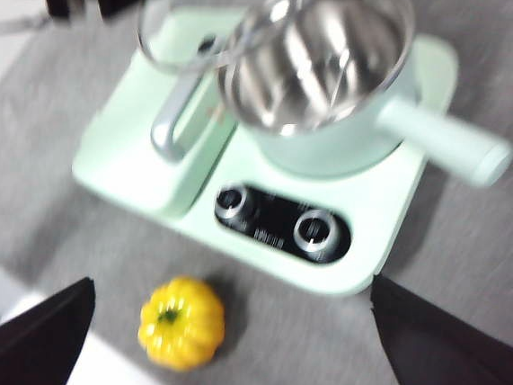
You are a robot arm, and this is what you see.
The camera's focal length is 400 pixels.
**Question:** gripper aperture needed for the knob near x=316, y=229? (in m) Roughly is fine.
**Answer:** 0.04 meters

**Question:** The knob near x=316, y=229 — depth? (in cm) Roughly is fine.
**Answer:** 32 centimeters

